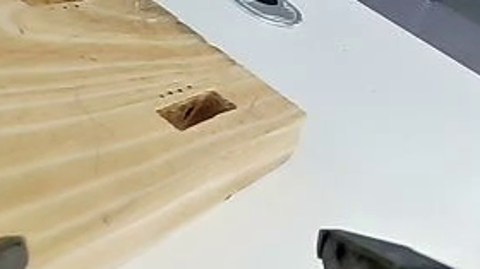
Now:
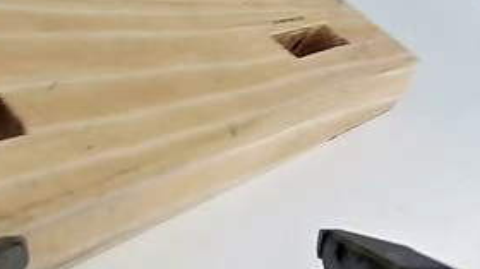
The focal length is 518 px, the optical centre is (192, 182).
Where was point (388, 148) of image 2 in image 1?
[308, 189]
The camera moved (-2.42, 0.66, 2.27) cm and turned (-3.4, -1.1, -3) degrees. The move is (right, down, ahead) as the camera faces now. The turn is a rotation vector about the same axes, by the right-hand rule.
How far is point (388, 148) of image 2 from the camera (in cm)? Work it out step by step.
Same point in image 1: (308, 189)
Lens distortion: small
With the camera's turn undone = (308, 189) rotated by (3.4, 1.1, 3) degrees = (319, 165)
Parallax in x = 319 - 388 = -69 px
Pixels from centre = 319 - 192 = 127 px
Depth = (focal length * move right - pixels from centre * move ahead) / parallax = (518 * (-2.42) - 127 * 2.27) / (-69) = (-1253.56 - 288.29) / (-69) = -1541.85 / (-69) = 22.3 cm
